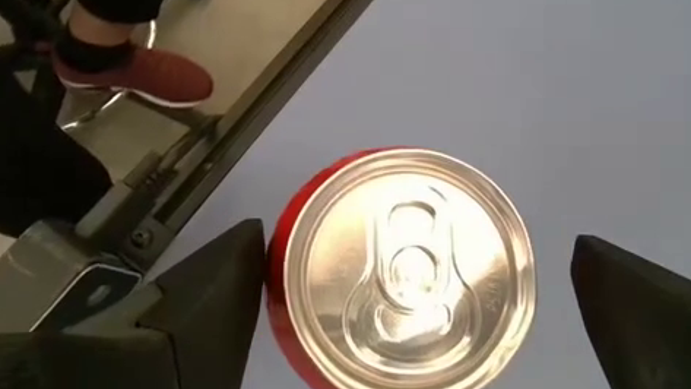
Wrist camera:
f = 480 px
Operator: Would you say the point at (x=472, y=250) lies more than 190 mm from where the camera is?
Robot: No.
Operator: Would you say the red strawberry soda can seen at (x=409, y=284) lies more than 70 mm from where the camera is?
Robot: Yes.
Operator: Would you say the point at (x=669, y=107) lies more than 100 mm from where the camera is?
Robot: Yes.
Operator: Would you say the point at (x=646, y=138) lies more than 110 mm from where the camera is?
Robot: Yes.
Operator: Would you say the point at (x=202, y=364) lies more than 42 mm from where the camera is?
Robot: Yes.
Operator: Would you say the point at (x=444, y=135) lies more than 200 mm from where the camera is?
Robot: Yes.
